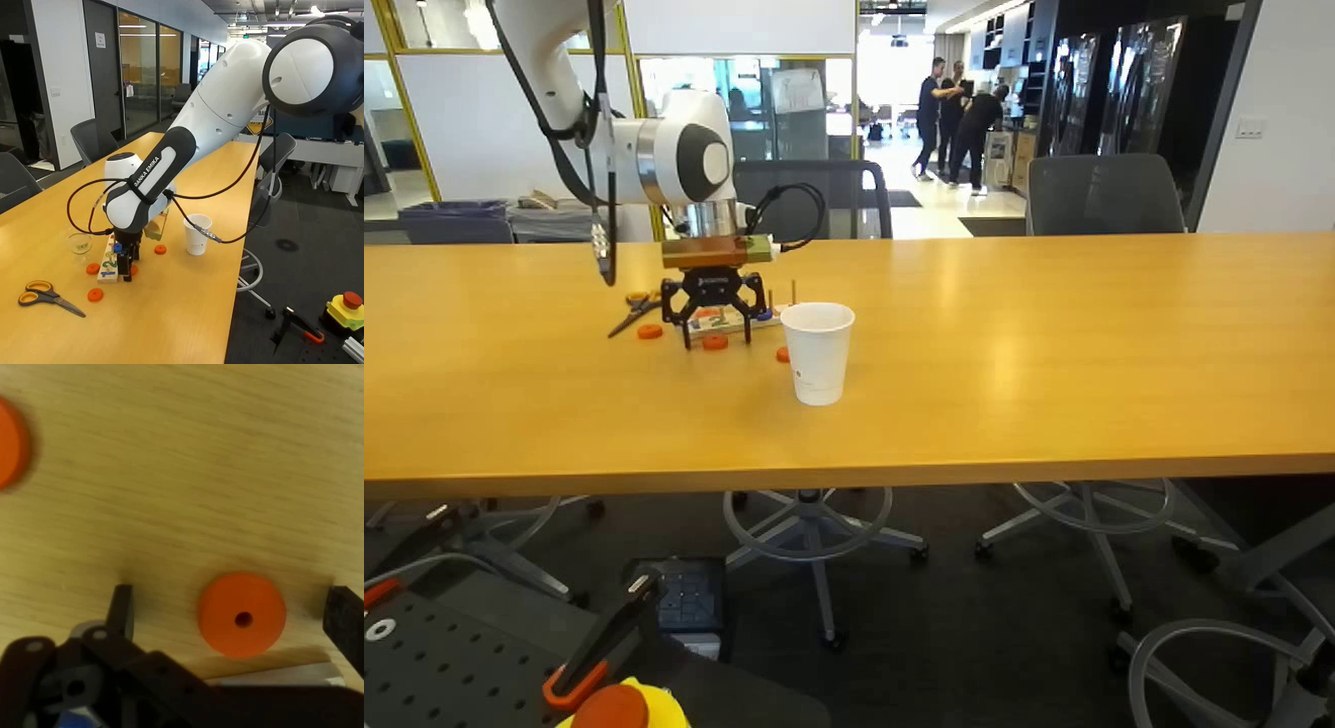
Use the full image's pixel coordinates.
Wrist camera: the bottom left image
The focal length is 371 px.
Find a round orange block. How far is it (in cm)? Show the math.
Location: (226, 616)
Endpoints: (197, 614), (286, 614)
Size in the image = 286 - 197 = 89 px
Physical size ≈ 3.7 cm
Distance = focal length × physical size / size in the image = 371 × 3.7 / 89 = 15.4 cm
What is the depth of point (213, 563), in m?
0.156
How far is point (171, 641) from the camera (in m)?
0.167
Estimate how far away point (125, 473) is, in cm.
14.5
